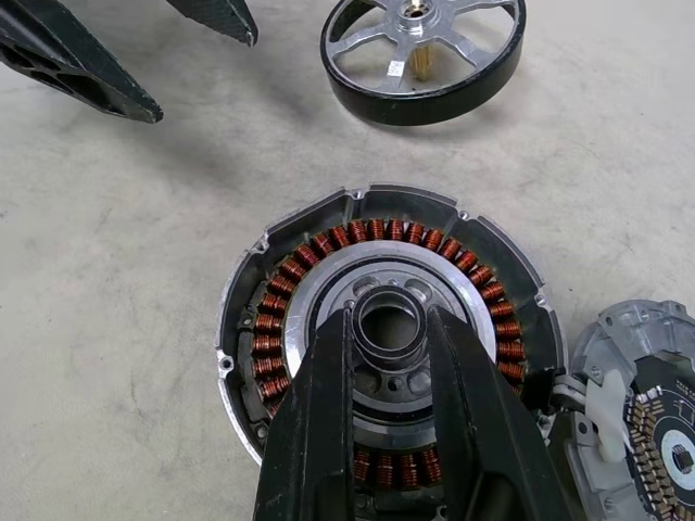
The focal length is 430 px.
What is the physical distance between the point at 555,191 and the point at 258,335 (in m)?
0.099

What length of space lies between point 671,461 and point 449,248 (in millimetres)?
63

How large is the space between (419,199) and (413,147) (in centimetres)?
3.5

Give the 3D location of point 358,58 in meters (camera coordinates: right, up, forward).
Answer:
(0.006, 0.072, 0.152)

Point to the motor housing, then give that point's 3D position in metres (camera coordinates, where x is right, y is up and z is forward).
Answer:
(379,327), at (0.009, -0.016, 0.103)

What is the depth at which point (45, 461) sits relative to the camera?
0.090 m

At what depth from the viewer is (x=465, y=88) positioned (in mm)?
117

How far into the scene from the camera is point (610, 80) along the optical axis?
15.7cm

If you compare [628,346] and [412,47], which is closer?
[628,346]

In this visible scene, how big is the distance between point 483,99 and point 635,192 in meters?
0.058

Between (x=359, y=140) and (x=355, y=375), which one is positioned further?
(x=359, y=140)

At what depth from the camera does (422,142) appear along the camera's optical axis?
5.38 inches

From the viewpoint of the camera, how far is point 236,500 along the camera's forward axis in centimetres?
9.0

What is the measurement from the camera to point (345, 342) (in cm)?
8.3

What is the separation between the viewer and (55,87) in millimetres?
111

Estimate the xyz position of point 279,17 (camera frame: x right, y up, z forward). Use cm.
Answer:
(-2.3, 8.9, 15.8)

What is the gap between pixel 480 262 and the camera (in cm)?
10.7

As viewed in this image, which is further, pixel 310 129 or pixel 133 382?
pixel 310 129
